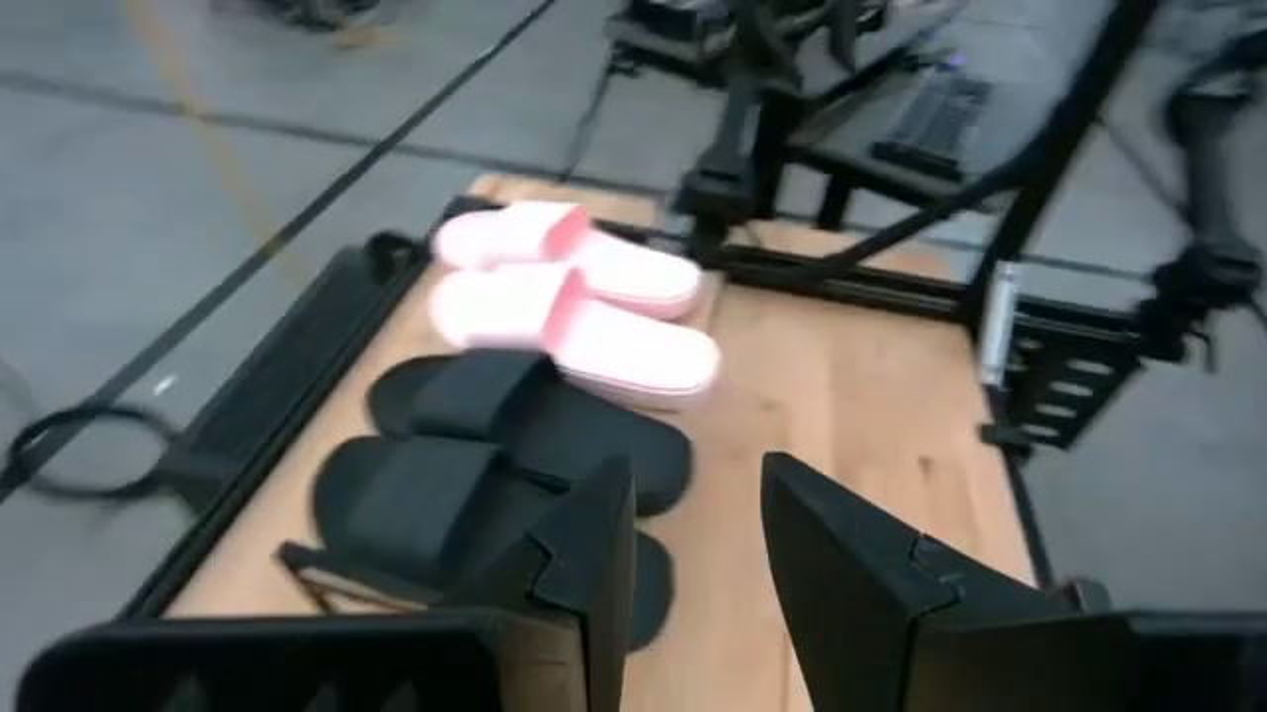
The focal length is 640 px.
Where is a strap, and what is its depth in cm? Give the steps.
Position in the image: (464, 398)
Edge pixels: (438, 433), (521, 351)
Span in the image = sqrt((521 - 438)^2 + (433 - 351)^2) = 117 px
True span ≈ 8.3 cm
Depth = focal length * true span / span in the image = 640 * 8.3 / 117 = 45.4 cm
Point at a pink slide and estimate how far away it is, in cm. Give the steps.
Position in the image: (539, 230)
Edge pixels: (449, 219), (699, 281)
Span in the image = sqrt((699 - 449)^2 + (281 - 219)^2) = 258 px
True span ≈ 23.7 cm
Depth = focal length * true span / span in the image = 640 * 23.7 / 258 = 58.8 cm
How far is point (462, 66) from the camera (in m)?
3.403
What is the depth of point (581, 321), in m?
0.535
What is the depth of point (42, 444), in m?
1.502
